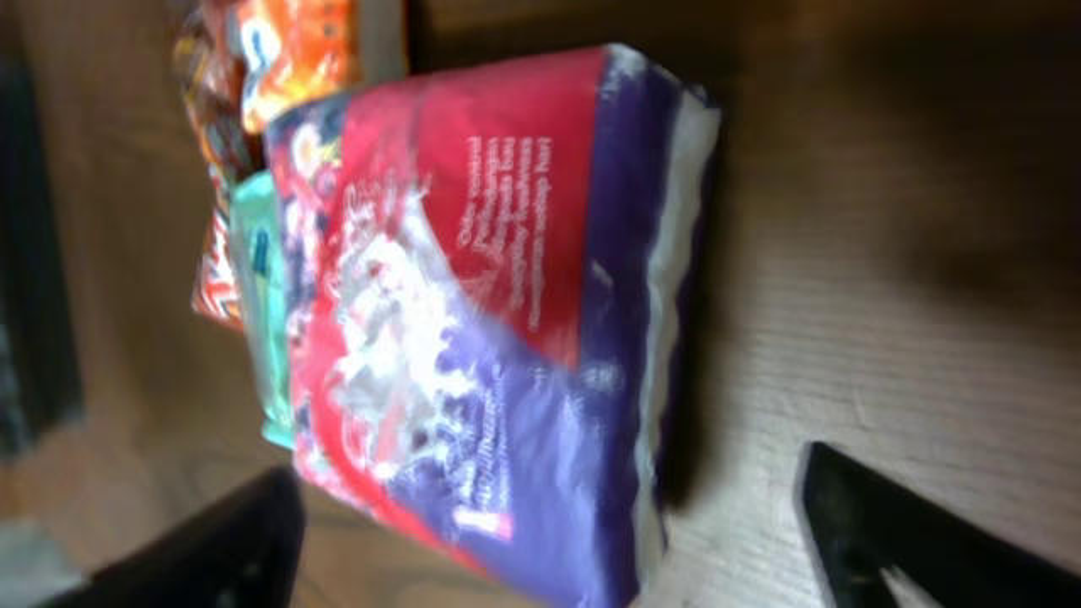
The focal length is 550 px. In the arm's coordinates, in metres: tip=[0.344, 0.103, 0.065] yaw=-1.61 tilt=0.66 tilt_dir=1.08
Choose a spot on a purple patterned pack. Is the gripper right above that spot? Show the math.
Purple patterned pack: at (494, 184)
Where the gripper would land: (584, 466)
Error right in the image ~ -0.018 m
Error up in the image ~ 0.055 m
Image right, in the arm's axes = (cos(yaw), sin(yaw)) = (cos(-1.61), sin(-1.61)) = (-0.039, -0.999)
Image up, in the arm's axes = (-sin(yaw), cos(yaw)) = (0.999, -0.039)
Move = error right * image right + error up * image up = -0.018 * (-0.039, -0.999) + 0.055 * (0.999, -0.039) = (0.056, 0.016) m
Goal = tip + move = (0.344, 0.103) + (0.056, 0.016) = (0.400, 0.119) m
Distance to move = sqrt(0.056**2 + 0.016**2) = 0.058 m
Lined up (within 0.02 m)? 0.058 >= 0.02, so no
